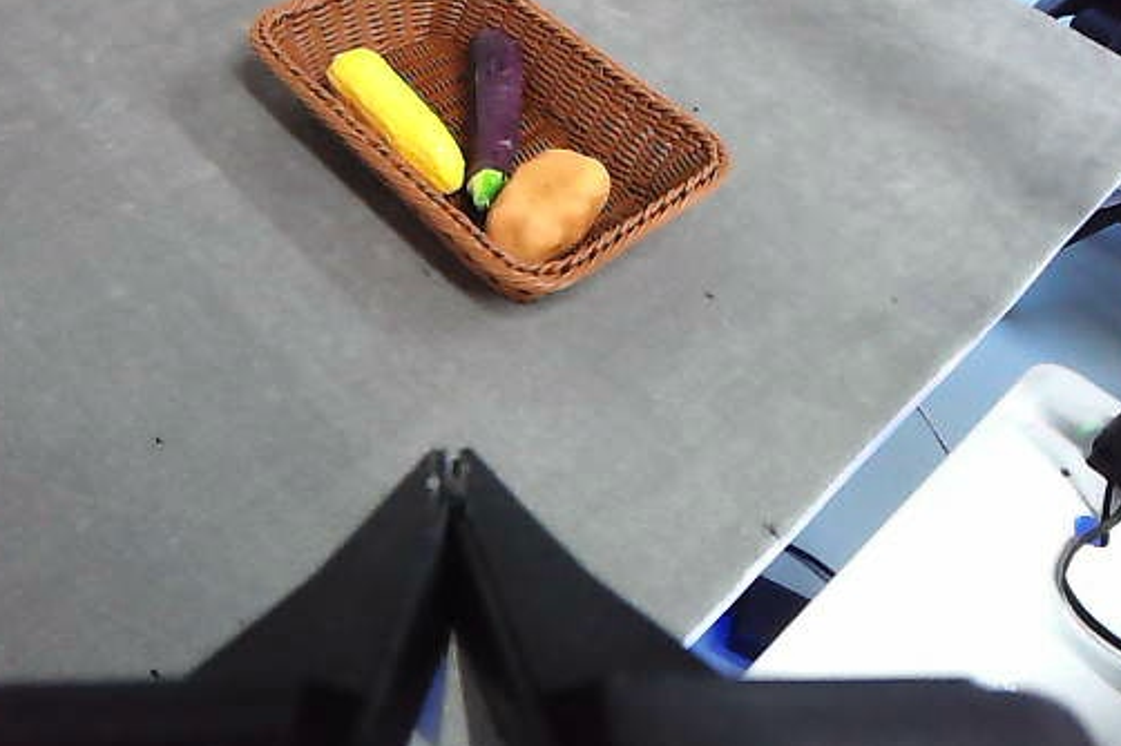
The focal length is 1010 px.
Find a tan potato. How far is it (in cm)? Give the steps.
Pixel: (550, 204)
Opposite edges: (509, 178), (588, 233)
Apparent size = √((588 − 509)² + (233 − 178)²) = 96 px
Physical size ≈ 5.9 cm
Depth = focal length × physical size / apparent size = 1010 × 5.9 / 96 = 62.1 cm
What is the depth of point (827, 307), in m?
0.648
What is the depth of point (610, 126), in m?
0.685
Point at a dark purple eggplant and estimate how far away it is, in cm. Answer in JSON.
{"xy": [494, 101], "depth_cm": 68.1}
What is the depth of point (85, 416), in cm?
53.8
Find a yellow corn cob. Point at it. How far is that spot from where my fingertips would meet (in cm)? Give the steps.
Where the fingertips would meet: pixel (449, 483), depth ≈ 13.3 cm
Yellow corn cob: pixel (396, 115), depth ≈ 64.3 cm
Forward = object depth − fingertip depth = 64.3 − 13.3 = 51.0 cm
Right of the fingertips ≈ -3.4 cm
Down from the fingertips ≈ -13.1 cm
Distance = √(forward² + right² + down²) = √(51.0² + (-3.4)² + (-13.1)²) = 52.8 cm
